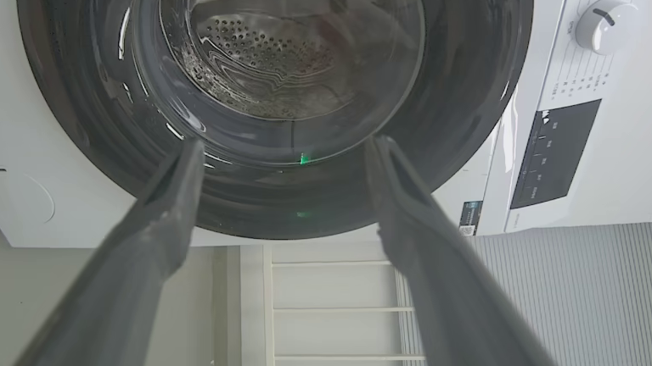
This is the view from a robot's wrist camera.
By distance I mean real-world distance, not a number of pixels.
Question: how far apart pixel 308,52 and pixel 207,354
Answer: 59.7 inches

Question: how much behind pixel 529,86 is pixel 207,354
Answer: 47.7 inches

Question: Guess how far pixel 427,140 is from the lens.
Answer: 18.5 inches

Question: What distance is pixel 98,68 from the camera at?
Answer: 15.9 inches

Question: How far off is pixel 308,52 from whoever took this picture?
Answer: 18.9 inches

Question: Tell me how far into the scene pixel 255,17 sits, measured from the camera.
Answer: 17.9 inches

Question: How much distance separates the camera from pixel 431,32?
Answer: 16.0 inches

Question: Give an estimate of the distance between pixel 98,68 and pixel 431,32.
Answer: 13.5 inches

